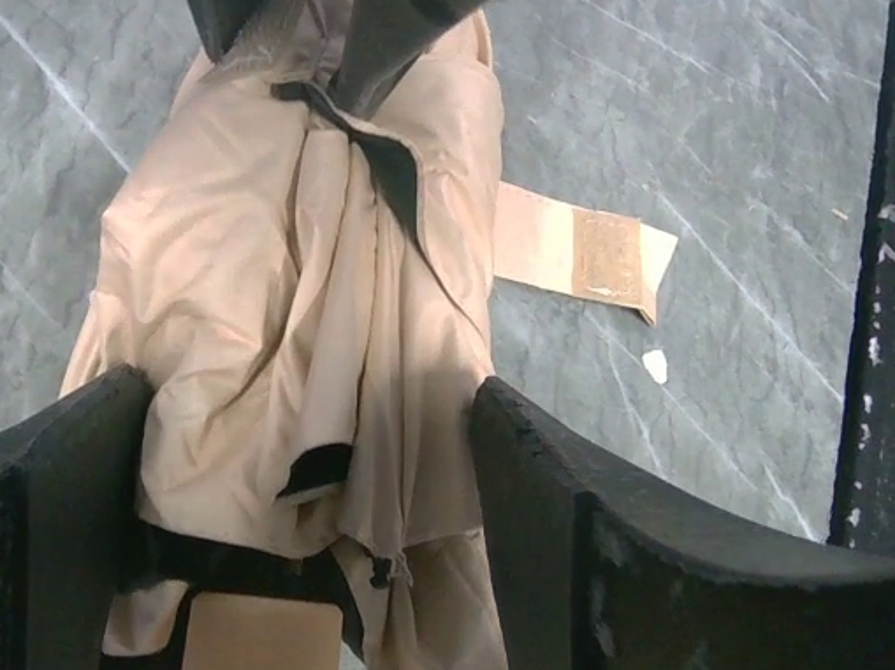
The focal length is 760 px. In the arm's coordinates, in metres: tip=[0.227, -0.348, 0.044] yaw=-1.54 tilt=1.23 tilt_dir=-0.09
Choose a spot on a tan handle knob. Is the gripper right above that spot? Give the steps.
Tan handle knob: at (257, 658)
Where the gripper would land: (309, 390)
Offset right in the image ~ -0.005 m
Offset up in the image ~ -0.050 m
Image right, in the arm's axes = (cos(yaw), sin(yaw)) = (cos(-1.54), sin(-1.54)) = (0.031, -1.000)
Image up, in the arm's axes = (-sin(yaw), cos(yaw)) = (1.000, 0.031)
Move = offset right * image right + offset up * image up = -0.005 * (0.031, -1.000) + (-0.050) * (1.000, 0.031) = (-0.050, 0.003) m
Target = tip + move = (0.227, -0.348) + (-0.050, 0.003) = (0.177, -0.345) m
Distance to move = sqrt((-0.050)**2 + 0.003**2) = 0.050 m
Lined up (within 0.02 m)? 0.050 >= 0.02, so no
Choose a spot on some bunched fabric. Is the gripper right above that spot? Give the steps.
Bunched fabric: at (301, 278)
Where the gripper would land: (309, 390)
Offset right in the image ~ -0.006 m
Offset up in the image ~ 0.017 m
Image right, in the arm's axes = (cos(yaw), sin(yaw)) = (cos(-1.54), sin(-1.54)) = (0.031, -1.000)
Image up, in the arm's axes = (-sin(yaw), cos(yaw)) = (1.000, 0.031)
Move = offset right * image right + offset up * image up = -0.006 * (0.031, -1.000) + 0.017 * (1.000, 0.031) = (0.017, 0.007) m
Target = tip + move = (0.227, -0.348) + (0.017, 0.007) = (0.244, -0.341) m
Distance to move = sqrt(0.017**2 + 0.007**2) = 0.018 m
Lined up (within 0.02 m)? 0.018 < 0.02, so yes
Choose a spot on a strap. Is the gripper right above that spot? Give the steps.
Strap: at (574, 245)
Where the gripper would land: (309, 390)
Offset right in the image ~ 0.092 m
Offset up in the image ~ 0.059 m
Image right, in the arm's axes = (cos(yaw), sin(yaw)) = (cos(-1.54), sin(-1.54)) = (0.031, -1.000)
Image up, in the arm's axes = (-sin(yaw), cos(yaw)) = (1.000, 0.031)
Move = offset right * image right + offset up * image up = 0.092 * (0.031, -1.000) + 0.059 * (1.000, 0.031) = (0.062, -0.090) m
Target = tip + move = (0.227, -0.348) + (0.062, -0.090) = (0.289, -0.438) m
Distance to move = sqrt(0.062**2 + (-0.090)**2) = 0.109 m
Lined up (within 0.02 m)? 0.109 >= 0.02, so no
